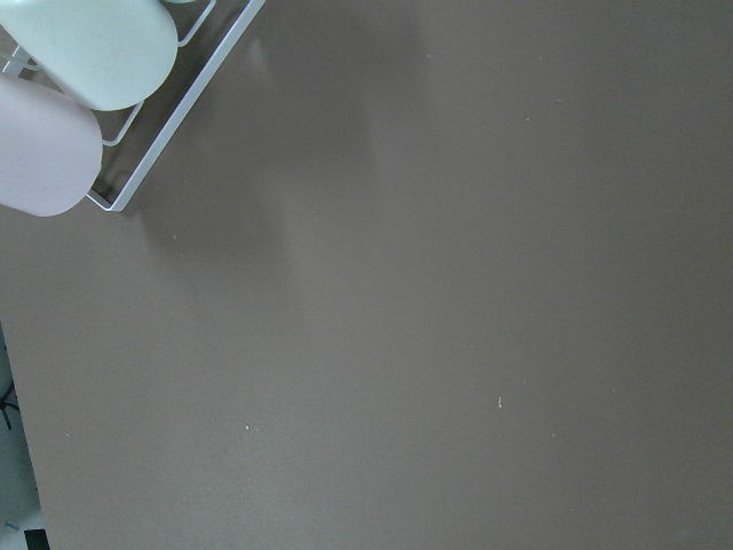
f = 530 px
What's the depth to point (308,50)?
~36.9 centimetres
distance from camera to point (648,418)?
~35.9 centimetres
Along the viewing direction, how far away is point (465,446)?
~37.8 centimetres
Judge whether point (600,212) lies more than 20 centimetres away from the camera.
Yes
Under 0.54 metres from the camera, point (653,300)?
Yes
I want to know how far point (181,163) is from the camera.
~38.9 centimetres
